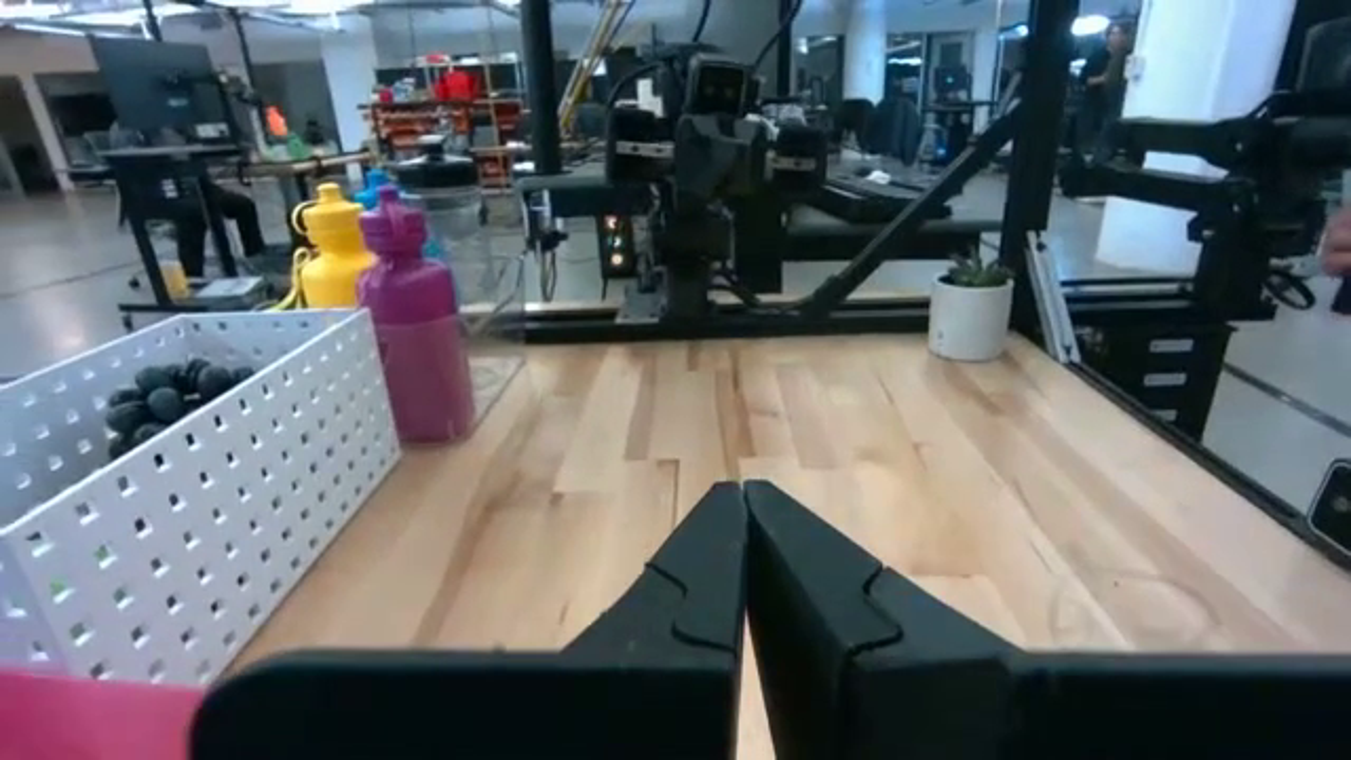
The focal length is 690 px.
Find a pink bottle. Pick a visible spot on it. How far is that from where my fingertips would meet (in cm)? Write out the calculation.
Where the fingertips would meet: at (744, 506), depth ~ 11.0 cm
Pink bottle: at (406, 288), depth ~ 49.7 cm
Forward = object depth - fingertip depth = 49.7 - 11.0 = 38.7 cm
Right of the fingertips ~ -21.1 cm
Down from the fingertips ~ -9.1 cm
Distance = sqrt(forward**2 + right**2 + down**2) = sqrt(38.7**2 + (-21.1)**2 + (-9.1)**2) = 45.0 cm
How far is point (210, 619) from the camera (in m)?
0.320
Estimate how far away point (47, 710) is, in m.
0.244
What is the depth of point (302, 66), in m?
4.398
